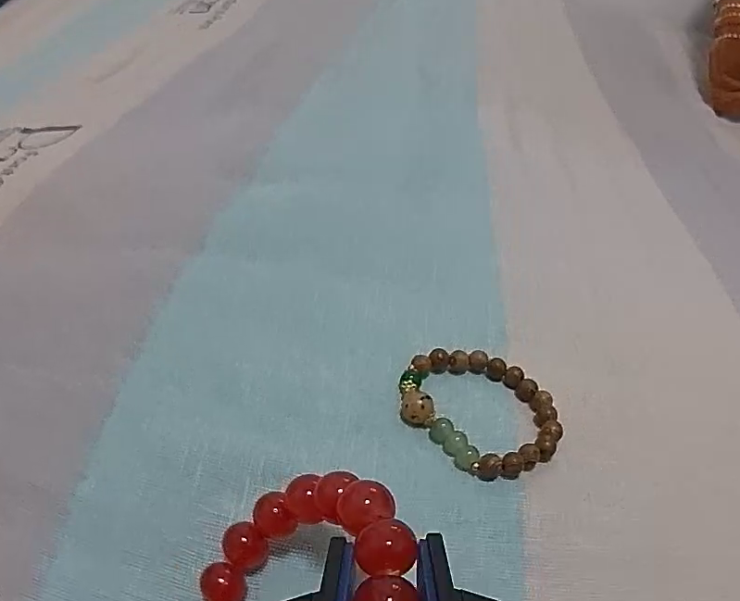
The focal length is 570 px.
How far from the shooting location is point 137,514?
165mm

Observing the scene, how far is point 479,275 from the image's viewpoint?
281mm

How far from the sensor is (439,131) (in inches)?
16.91

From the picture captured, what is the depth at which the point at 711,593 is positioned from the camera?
0.15 m

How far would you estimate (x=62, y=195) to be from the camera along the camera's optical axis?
12.89 inches

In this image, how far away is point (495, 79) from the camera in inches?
21.96

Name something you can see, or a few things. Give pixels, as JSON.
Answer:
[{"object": "red bead bracelet", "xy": [295, 546]}]

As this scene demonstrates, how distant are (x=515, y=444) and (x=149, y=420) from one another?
13.4cm

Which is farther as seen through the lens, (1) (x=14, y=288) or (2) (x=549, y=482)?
(1) (x=14, y=288)

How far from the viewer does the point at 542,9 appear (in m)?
0.81

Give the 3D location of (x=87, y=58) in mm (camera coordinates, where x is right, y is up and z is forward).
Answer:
(-332, 308, 585)

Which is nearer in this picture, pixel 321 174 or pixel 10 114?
pixel 321 174

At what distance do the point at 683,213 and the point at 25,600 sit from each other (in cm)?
45.3

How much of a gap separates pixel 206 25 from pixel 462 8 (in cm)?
36.0

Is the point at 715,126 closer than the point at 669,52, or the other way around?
the point at 715,126

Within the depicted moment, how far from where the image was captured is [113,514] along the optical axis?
0.536 feet

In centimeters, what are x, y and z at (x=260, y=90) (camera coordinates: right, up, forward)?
(-9.6, 19.1, 48.1)

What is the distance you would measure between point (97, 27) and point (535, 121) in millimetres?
607
